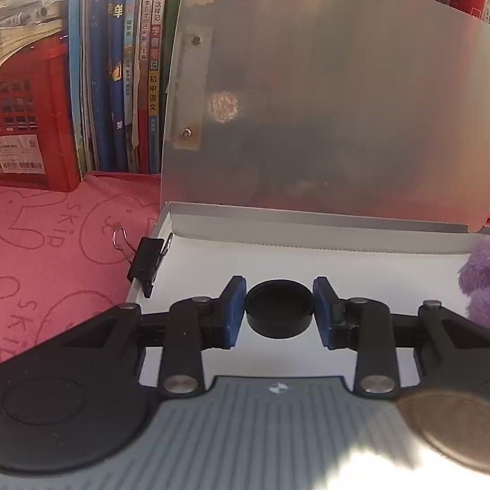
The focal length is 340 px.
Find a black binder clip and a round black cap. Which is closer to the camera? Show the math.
Black binder clip: at (147, 259), depth ≈ 18.5 cm
Round black cap: at (279, 306), depth ≈ 13.6 cm
Depths: 13.6 < 18.5
Answer: round black cap
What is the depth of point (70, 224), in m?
0.239
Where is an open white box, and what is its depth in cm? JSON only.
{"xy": [209, 257], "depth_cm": 23.5}
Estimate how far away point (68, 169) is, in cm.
26.4
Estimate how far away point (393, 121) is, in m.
0.274
